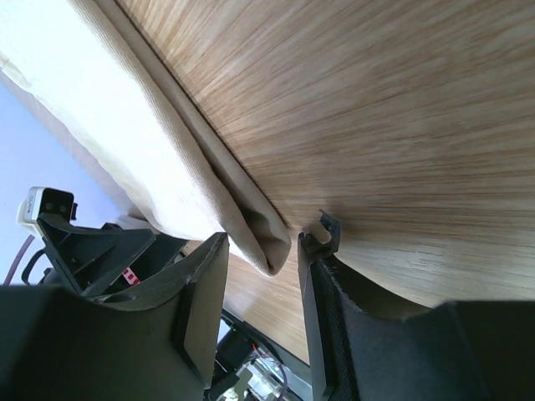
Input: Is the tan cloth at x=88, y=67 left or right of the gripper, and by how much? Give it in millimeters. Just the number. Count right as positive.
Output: -83
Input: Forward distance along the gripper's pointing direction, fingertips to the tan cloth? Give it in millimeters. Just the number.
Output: 64
